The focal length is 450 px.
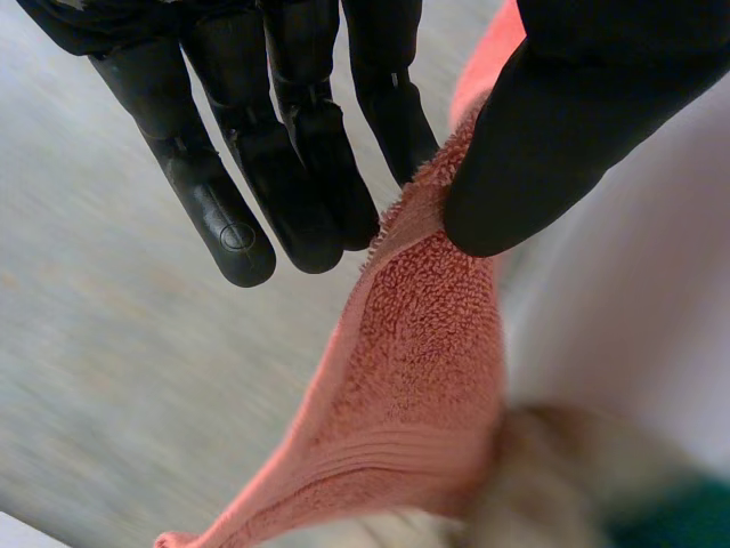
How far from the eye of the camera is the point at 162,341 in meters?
0.556

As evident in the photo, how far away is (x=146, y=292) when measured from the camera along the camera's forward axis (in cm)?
55.5

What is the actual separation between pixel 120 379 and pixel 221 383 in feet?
0.396

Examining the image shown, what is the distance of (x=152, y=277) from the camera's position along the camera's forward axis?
55.7 centimetres

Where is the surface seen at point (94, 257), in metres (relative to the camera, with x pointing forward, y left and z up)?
(0.546, 0.334, 0.025)

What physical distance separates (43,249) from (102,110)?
0.611 ft

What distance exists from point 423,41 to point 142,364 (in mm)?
578

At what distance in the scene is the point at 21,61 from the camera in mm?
542

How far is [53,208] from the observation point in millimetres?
540

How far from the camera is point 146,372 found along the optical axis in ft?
1.809

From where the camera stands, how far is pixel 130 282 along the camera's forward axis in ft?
1.813

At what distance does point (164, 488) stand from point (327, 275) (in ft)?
1.091

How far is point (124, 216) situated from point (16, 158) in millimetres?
140

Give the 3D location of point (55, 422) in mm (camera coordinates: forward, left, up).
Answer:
(531, 372, -174)

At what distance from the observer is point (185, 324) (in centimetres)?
56.2

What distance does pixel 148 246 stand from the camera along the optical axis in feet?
1.831

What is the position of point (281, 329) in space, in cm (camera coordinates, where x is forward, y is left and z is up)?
(58.2, 11.0, -6.7)

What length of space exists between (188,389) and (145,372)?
0.056 m
